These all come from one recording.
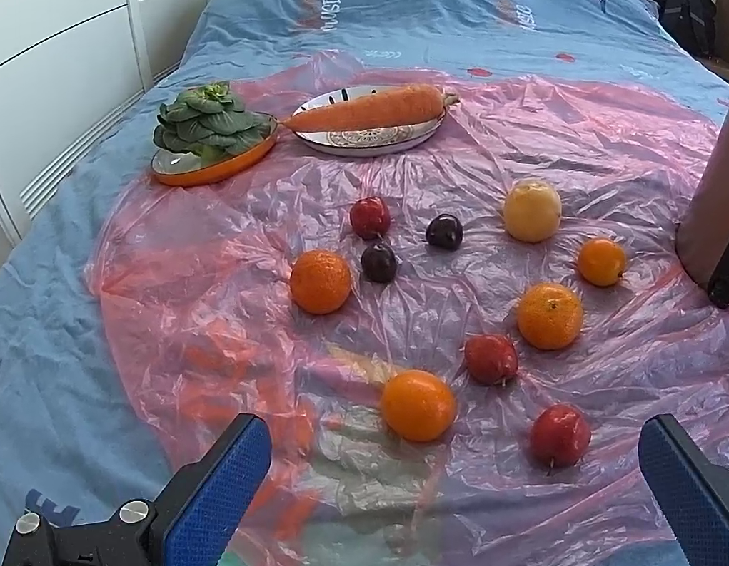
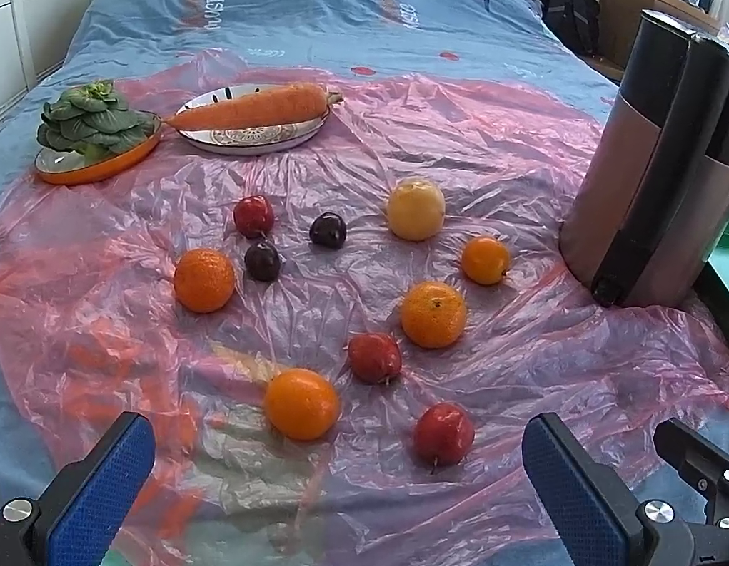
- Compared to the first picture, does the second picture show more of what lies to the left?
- no
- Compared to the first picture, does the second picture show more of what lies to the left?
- no
